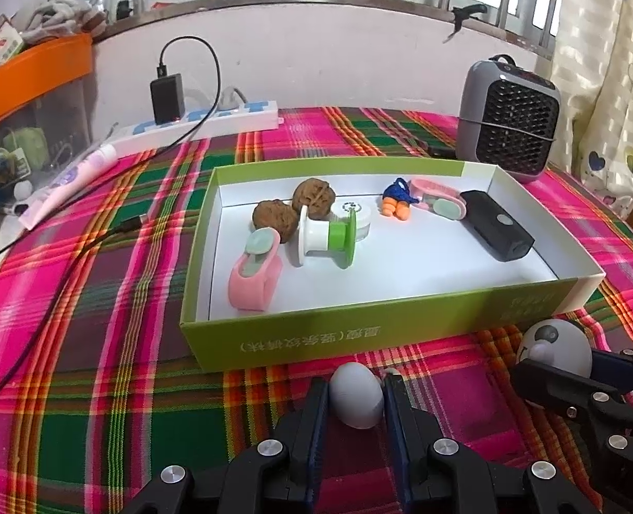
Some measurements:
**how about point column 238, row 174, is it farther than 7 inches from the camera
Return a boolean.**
true

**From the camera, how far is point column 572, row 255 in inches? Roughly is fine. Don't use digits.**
seven inches

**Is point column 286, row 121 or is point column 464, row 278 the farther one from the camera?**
point column 286, row 121

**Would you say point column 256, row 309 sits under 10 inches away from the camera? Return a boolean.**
true

